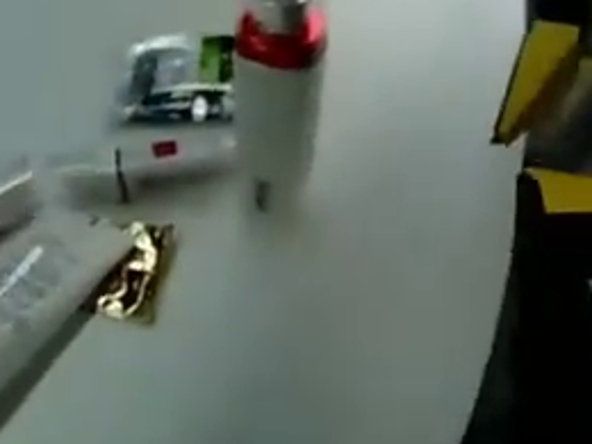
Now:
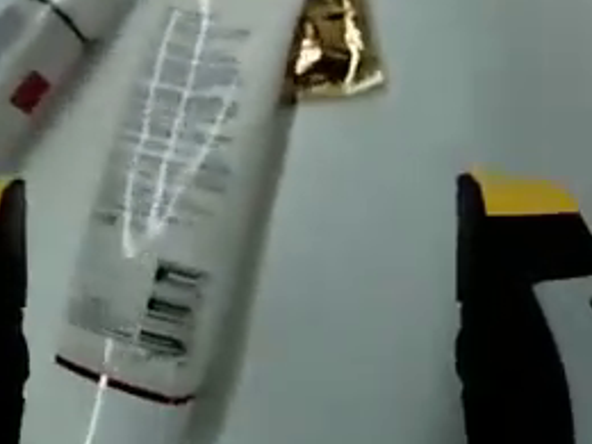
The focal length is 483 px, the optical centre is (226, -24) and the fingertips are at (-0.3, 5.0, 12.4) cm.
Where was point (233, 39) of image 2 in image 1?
[67, 261]
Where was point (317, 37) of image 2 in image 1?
[123, 281]
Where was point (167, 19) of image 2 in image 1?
[36, 236]
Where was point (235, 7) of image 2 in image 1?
[78, 245]
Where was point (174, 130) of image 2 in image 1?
[10, 294]
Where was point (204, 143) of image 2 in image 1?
[22, 308]
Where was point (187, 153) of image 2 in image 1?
[11, 310]
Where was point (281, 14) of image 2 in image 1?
[103, 258]
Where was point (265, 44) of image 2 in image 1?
[85, 271]
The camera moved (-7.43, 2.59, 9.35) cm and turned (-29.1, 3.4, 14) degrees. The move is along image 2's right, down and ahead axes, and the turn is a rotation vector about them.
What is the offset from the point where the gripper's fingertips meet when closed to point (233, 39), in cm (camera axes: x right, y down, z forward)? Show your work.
Same point in image 1: (67, 261)
Lens distortion: too large to triangulate
Estimated depth ≈ 16.0 cm
Right of the camera = (x - centre x) * depth / focal length = (233 - 226) * 16.0 / 483 = 0.2 cm
Down from the camera = (y - centre y) * depth / focal length = (39 - (-24)) * 16.0 / 483 = 2.1 cm
Offset = (right, down, depth) - fingertips = (0.2, 2.1, 16.0) - (-0.3, 5.0, 12.4) = (0.5, -2.9, 3.6) cm
Between the fingers? no
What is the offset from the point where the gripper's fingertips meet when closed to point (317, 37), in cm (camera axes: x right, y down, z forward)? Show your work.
Same point in image 1: (123, 281)
Lens distortion: large, but it mostly cancels out here
With the camera's turn undone = (123, 281) rotated by (29.1, -3.4, -14) degrees = (150, 22)
Shift in x = 150 - 317 = -167 px
Pixels from centre = 150 - 226 = -76 px
Depth = (focal length * move right - pixels from centre * move ahead) / shift = (483 * (-7.43) - (-76) * 9.35) / (-167) = (-3588.69 - (-710.6)) / (-167) = -2878.09 / (-167) = 17.2 cm
Right of the camera = (x - centre x) * depth / focal length = (317 - 226) * 17.2 / 483 = 3.2 cm
Down from the camera = (y - centre y) * depth / focal length = (37 - (-24)) * 17.2 / 483 = 2.2 cm
Offset = (right, down, depth) - fingertips = (3.2, 2.2, 17.2) - (-0.3, 5.0, 12.4) = (3.5, -2.8, 4.8) cm
Between the fingers? no
